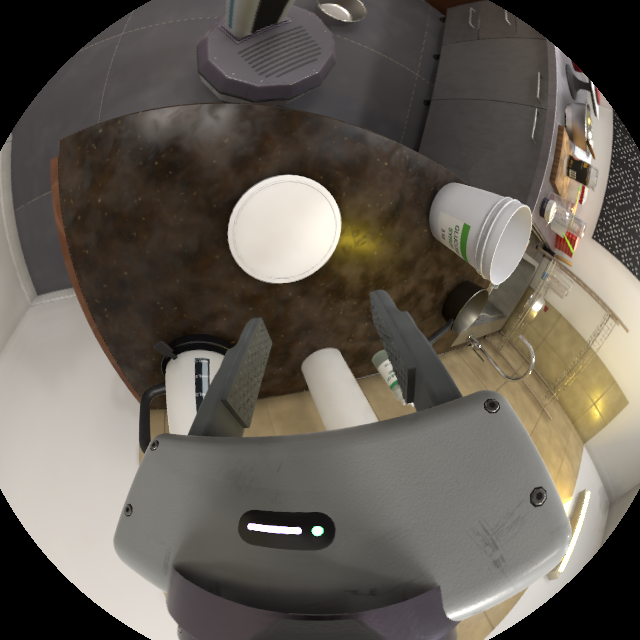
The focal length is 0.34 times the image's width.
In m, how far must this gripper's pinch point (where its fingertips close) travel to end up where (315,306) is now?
0.283

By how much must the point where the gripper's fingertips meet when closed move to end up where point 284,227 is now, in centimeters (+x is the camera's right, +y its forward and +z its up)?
(-4.9, 14.5, 12.9)

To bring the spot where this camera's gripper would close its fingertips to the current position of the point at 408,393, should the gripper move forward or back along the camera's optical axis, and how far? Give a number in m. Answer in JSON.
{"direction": "back", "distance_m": 0.068}

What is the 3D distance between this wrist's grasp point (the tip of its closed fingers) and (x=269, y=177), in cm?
22.3

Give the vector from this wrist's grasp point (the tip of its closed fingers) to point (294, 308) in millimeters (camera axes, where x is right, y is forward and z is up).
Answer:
(-47, 266, 18)

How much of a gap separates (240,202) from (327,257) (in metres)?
0.166

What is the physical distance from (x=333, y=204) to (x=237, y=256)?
161mm

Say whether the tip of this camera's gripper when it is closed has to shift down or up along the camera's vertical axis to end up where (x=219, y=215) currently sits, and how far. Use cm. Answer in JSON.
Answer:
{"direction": "up", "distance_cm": 14.0}

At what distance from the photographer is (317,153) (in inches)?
9.52

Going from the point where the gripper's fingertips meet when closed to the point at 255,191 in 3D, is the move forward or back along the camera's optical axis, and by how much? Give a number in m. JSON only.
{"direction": "forward", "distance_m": 0.096}

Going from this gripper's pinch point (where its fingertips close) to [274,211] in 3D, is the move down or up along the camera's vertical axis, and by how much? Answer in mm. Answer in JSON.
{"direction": "up", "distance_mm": 146}

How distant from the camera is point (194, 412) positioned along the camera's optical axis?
0.270 metres

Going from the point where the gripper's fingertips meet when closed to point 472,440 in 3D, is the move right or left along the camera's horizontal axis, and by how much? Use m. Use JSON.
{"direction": "right", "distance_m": 0.032}

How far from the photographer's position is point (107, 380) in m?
0.455

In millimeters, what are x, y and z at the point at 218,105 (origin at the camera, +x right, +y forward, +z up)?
(-124, 152, 263)

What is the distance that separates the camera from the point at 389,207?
33.6 centimetres

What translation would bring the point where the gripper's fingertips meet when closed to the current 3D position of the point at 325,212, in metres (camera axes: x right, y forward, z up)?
(0.010, 0.151, 0.156)

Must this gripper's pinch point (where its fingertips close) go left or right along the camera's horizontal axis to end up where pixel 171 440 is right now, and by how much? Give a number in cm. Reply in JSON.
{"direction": "left", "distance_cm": 4.4}

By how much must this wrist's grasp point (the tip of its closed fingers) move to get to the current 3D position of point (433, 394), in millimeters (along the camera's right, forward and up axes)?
(36, -89, -26)

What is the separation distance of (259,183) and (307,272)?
0.538ft
